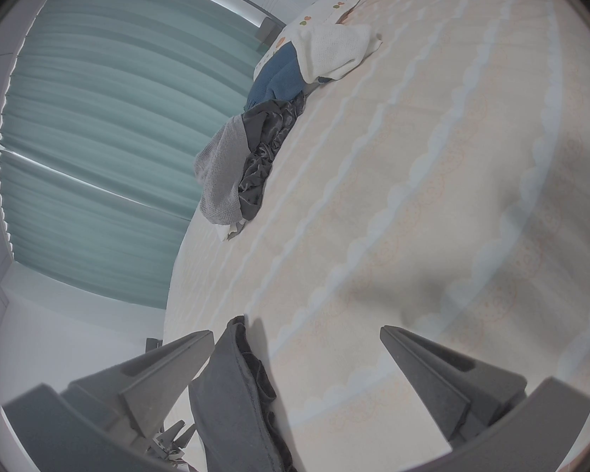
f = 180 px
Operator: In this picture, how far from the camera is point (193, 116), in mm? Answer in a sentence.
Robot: The distance between the lens and point (193, 116) is 1126mm.
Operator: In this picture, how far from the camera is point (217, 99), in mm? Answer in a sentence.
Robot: The distance between the lens and point (217, 99) is 1118mm.
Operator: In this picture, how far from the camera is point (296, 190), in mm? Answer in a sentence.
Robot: The distance between the lens and point (296, 190) is 244mm.
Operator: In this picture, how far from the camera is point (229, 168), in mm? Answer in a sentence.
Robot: The distance between the lens and point (229, 168) is 308mm.
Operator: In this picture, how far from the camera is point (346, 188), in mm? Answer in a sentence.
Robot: The distance between the lens and point (346, 188) is 175mm.
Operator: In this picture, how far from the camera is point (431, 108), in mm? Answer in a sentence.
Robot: The distance between the lens and point (431, 108) is 119mm.
